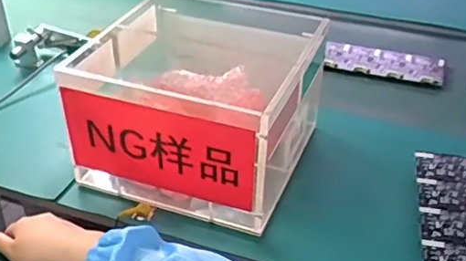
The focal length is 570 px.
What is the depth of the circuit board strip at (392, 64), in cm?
102.7
